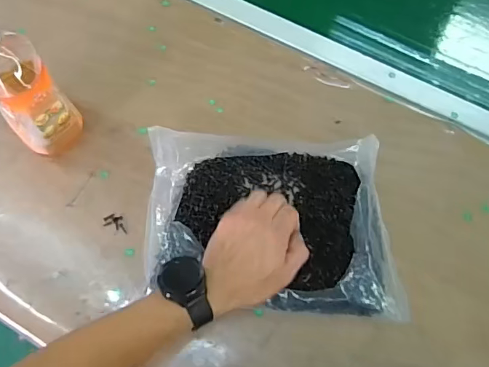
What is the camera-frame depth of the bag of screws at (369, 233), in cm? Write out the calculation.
Opposite edges: (146, 230), (387, 231)
Physical size parallel to the image plane ≈ 28.4 cm
Apparent size = √((387 - 146)² + (231 - 230)²) = 241 px
Focal length ≈ 450 px
Distance from the camera = focal length · physical size / apparent size = 450 · 28.4 / 241 = 53.0 cm
